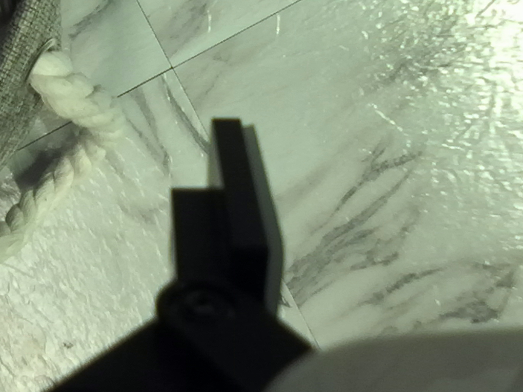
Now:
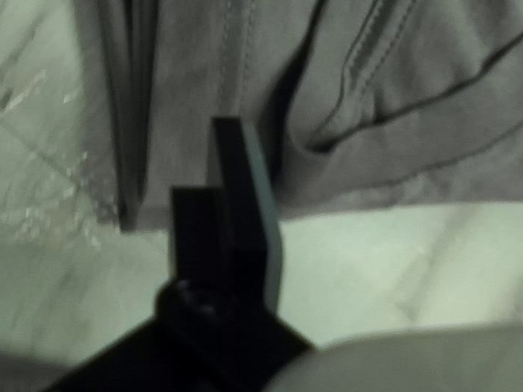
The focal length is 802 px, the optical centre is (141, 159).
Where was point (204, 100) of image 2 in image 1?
out of view
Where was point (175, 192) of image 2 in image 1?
on the gripper
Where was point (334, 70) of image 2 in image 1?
out of view
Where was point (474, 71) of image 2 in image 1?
out of view
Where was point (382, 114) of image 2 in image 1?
out of view
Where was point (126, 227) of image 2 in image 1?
out of view
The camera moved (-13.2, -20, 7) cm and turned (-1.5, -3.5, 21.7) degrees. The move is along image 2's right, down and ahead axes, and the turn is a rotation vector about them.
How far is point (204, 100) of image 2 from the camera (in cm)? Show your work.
Match in image 1: out of view, so can't triangulate
Estimated depth ≈ 22.4 cm
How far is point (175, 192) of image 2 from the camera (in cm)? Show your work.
Match in image 1: it moves with the camera, so can't triangulate
Estimated depth ≈ 13.3 cm
